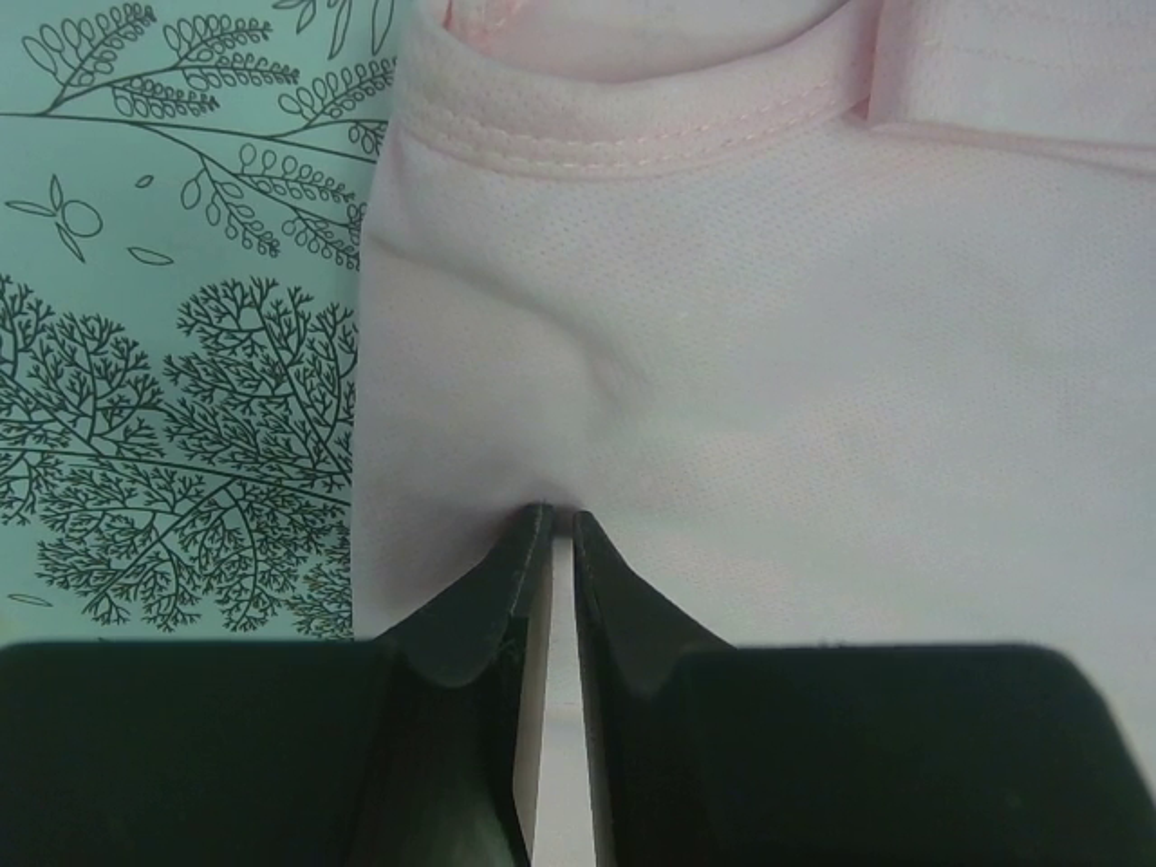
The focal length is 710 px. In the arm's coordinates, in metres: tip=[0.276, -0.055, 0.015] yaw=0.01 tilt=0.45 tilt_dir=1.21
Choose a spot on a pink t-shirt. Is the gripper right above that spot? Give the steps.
Pink t-shirt: pixel (777, 288)
Going straight down, the gripper lands at: (552, 510)
Offset right in the image ~ 0.042 m
Offset up in the image ~ 0.050 m
Image right, in the arm's axes = (cos(yaw), sin(yaw)) = (cos(0.01), sin(0.01)) = (1.000, 0.010)
Image up, in the arm's axes = (-sin(yaw), cos(yaw)) = (-0.010, 1.000)
Move = offset right * image right + offset up * image up = 0.042 * (1.000, 0.010) + 0.050 * (-0.010, 1.000) = (0.042, 0.050) m
Goal = tip + move = (0.276, -0.055) + (0.042, 0.050) = (0.318, -0.005) m
Distance to move = sqrt(0.042**2 + 0.050**2) = 0.065 m
Lined up (within 0.02 m)? 0.065 >= 0.02, so no
